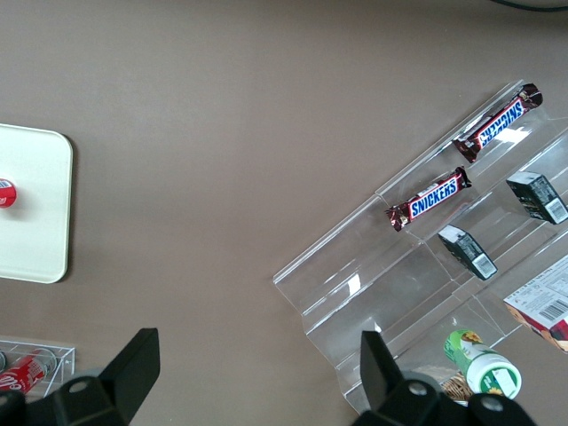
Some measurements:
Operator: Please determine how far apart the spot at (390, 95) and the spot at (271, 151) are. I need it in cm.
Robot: Approx. 21.2 cm.
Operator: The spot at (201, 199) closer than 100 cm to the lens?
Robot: Yes.
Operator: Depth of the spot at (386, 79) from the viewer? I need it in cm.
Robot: Approx. 56.5 cm.
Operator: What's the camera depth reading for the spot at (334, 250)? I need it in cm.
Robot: Approx. 60.0 cm.
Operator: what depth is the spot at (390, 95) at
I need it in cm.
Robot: Approx. 56.9 cm.
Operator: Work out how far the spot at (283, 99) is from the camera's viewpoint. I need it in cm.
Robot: Approx. 56.9 cm.
